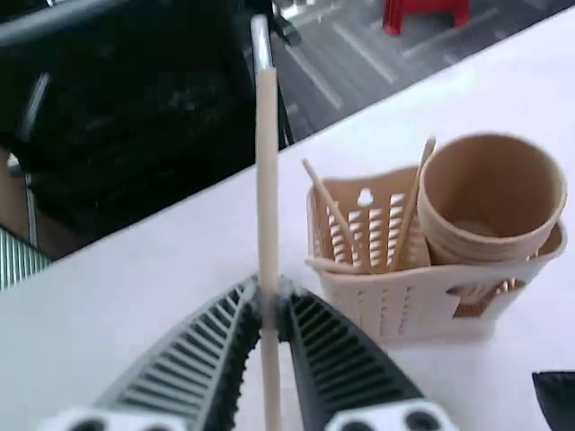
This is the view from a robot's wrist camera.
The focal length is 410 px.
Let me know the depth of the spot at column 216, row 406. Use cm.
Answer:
about 8.8 centimetres
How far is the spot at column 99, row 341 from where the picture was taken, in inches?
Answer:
about 15.5 inches
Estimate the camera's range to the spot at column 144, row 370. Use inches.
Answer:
about 3.7 inches
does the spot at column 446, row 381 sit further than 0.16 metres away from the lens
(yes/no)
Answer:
yes
